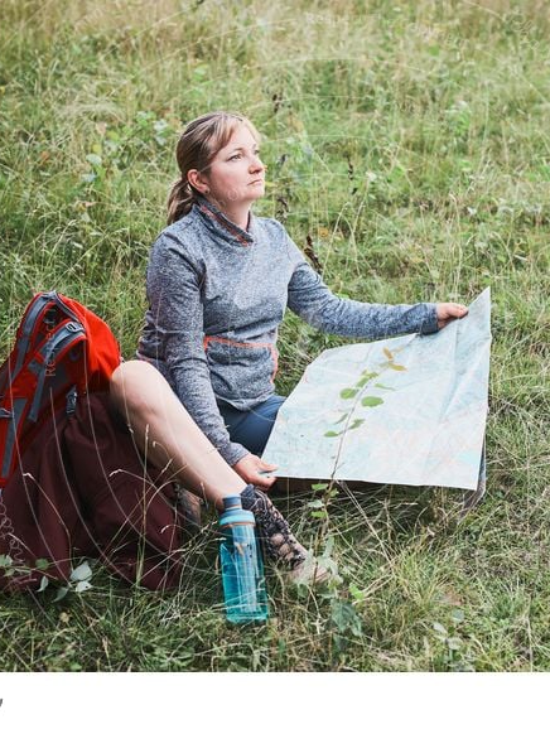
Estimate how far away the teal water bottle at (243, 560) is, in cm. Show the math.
Endpoints: (235, 496), (248, 623)
True size ~ 33.4 cm
Size in the image = sqrt((248 - 235)**2 + (623 - 496)**2) = 128 px
Focal length ~ 1010 px
Depth = focal length * true size / size in the image = 1010 * 33.4 / 128 = 263.5 cm
